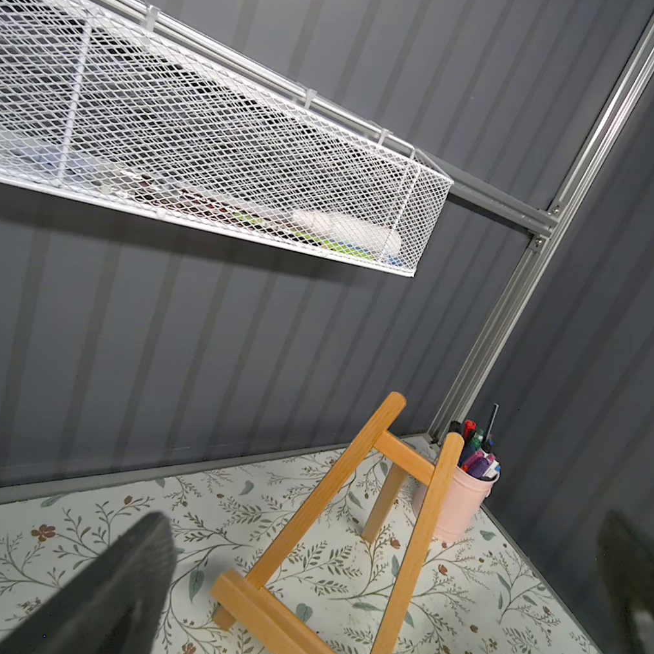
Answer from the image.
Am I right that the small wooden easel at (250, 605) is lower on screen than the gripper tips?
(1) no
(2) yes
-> 2
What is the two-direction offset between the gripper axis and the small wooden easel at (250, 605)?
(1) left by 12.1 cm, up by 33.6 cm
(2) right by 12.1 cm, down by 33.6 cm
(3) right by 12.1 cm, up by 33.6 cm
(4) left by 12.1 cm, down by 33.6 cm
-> 4
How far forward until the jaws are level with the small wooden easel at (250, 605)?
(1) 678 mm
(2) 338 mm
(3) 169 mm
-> 3
